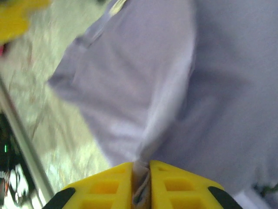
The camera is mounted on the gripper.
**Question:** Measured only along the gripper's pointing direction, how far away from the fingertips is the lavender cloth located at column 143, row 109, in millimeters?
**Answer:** 94 millimeters

